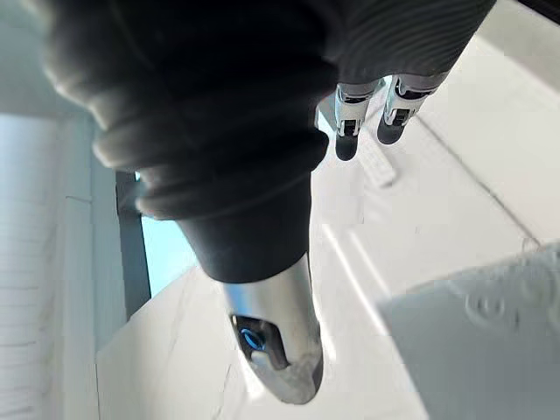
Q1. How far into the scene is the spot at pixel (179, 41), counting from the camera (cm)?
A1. 4.5 cm

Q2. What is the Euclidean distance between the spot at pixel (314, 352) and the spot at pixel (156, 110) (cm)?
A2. 7.5 cm

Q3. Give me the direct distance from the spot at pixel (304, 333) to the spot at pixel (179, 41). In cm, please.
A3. 7.5 cm

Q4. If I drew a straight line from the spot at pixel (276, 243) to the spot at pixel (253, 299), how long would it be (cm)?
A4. 1.7 cm

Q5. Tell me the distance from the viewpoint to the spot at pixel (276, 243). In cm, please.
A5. 7.2 cm

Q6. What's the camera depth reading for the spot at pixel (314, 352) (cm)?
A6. 7.9 cm

